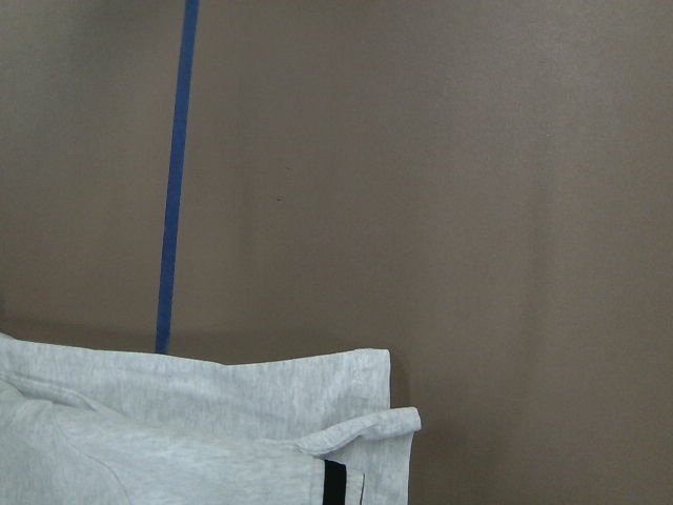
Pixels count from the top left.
Range to pixel (x=213, y=297)?
approximately 12.7 inches
What depth does the camera see pixel (x=550, y=399) at?
approximately 11.1 inches
How much further away from here is pixel (x=135, y=58) than pixel (x=89, y=468)?
approximately 1.8 inches
what's the real distance pixel (x=135, y=58) to pixel (x=213, y=297)
approximately 7.1 inches
Work out how far pixel (x=440, y=173) is from the camera's viewpoint.
approximately 11.9 inches
How far is pixel (x=440, y=173) from pixel (x=89, y=468)?
approximately 11.1 inches
Does the gap between the lens and pixel (x=226, y=392) exceed 8 inches? Write 1 for yes and 0 for no.
1
Give me the range from the camera to pixel (x=160, y=157).
approximately 13.2 inches
